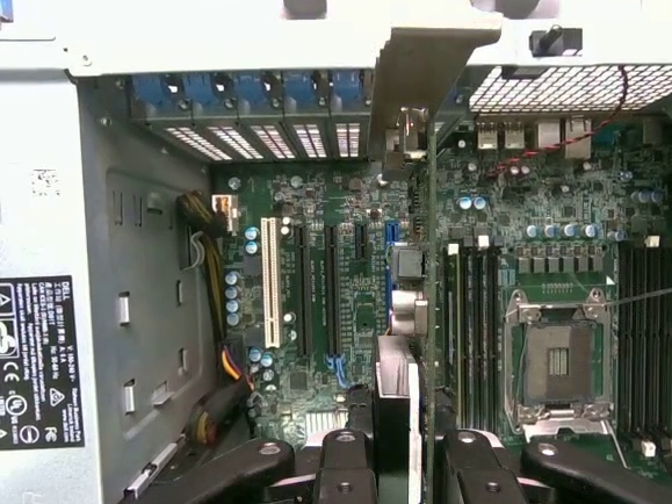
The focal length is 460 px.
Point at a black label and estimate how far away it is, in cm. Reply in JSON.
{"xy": [40, 376], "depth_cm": 16.7}
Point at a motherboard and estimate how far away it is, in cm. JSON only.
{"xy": [561, 246], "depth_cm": 31.7}
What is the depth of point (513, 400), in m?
0.320
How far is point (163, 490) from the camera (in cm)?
8.5
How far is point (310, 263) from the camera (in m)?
0.311
